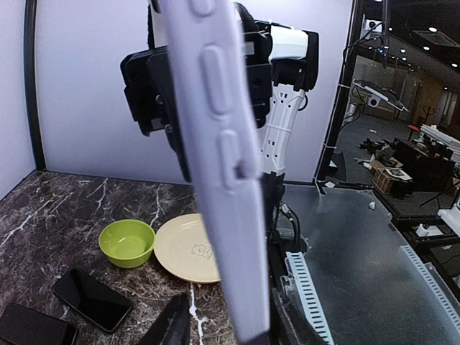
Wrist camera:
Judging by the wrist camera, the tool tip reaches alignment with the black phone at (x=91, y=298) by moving down.
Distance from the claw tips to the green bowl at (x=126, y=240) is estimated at 444 millimeters.
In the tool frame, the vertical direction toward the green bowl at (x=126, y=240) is down.
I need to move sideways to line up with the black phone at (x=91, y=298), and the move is 231 millimeters left.
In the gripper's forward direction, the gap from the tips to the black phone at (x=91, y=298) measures 163 millimeters.
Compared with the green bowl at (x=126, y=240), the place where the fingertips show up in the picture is lower.
